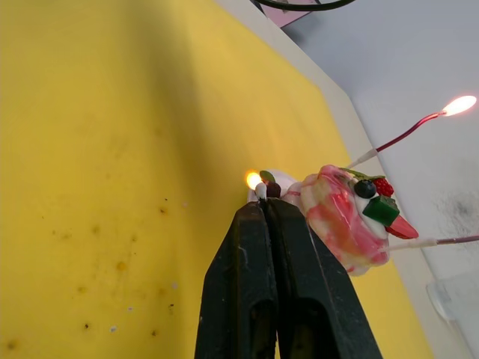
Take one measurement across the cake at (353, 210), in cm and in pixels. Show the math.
Physical size ≈ 6.9 cm
Edge pixels: (319, 171), (386, 247)
Apparent size = sqrt((386 - 319)^2 + (247 - 171)^2) = 101 px
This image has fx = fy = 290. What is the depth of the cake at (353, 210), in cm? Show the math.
Depth = focal length * physical size / apparent size = 290 * 6.9 / 101 = 19.8 cm
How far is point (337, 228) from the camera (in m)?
0.191
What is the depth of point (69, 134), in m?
0.149
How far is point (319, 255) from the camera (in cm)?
7.0
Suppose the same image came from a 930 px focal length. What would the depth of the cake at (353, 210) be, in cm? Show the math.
Depth = focal length * physical size / apparent size = 930 * 6.9 / 101 = 63.5 cm
